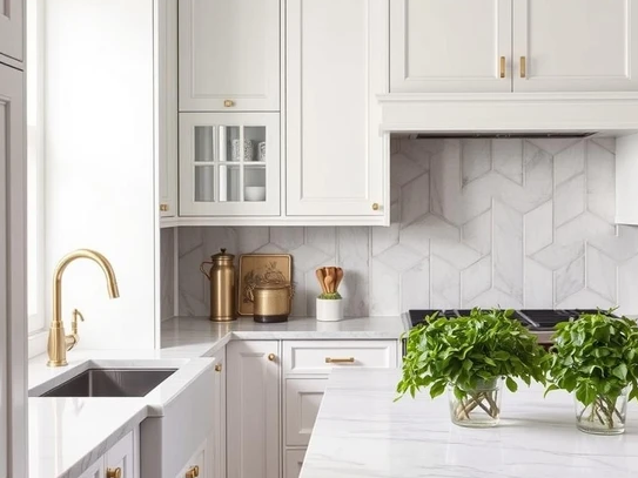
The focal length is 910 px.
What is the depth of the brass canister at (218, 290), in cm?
410.5
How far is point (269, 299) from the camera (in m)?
4.01
